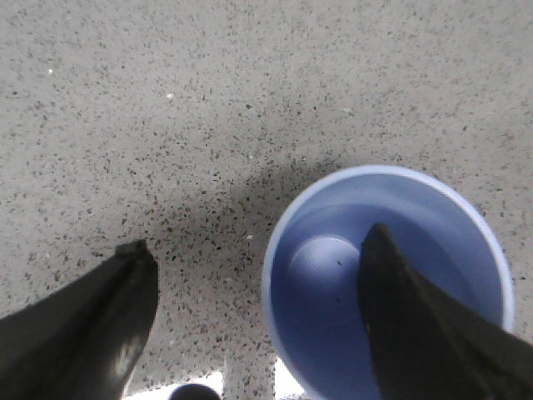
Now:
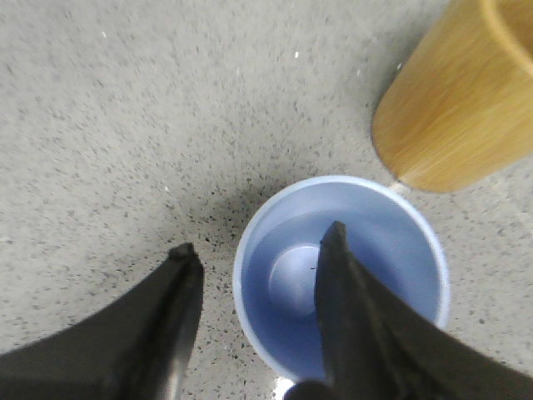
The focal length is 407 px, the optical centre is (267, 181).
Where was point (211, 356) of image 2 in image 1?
[523, 292]
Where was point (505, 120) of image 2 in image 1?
out of view
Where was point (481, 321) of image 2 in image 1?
out of view
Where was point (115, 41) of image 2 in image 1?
out of view
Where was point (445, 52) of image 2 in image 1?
out of view
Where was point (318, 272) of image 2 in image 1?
on the gripper
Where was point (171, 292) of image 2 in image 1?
on the gripper
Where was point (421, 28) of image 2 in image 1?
out of view
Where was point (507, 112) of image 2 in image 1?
out of view
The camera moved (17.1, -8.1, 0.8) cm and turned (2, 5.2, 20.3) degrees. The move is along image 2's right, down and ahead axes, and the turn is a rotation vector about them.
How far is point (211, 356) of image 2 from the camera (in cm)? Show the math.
In image 1: (523, 292)
Lens distortion: small
Without the rotation = (523, 292) rotated by (-2, -5.2, -20.3) degrees = (499, 215)
Disparity in x = 499 − 211 = 288 px
Pixels from centre = 499 − 267 = 232 px
Depth = (focal length × move right − pixels from centre × move ahead) ÷ disparity = (407 × 17.1 − 232 × 0.8) ÷ 288 = (6959.7 − 185.6) ÷ 288 = 6774.1 ÷ 288 = 23.5 cm
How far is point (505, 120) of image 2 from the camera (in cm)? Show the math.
In image 1: out of view, so can't triangulate
Depth by eye ≈ 16.8 cm
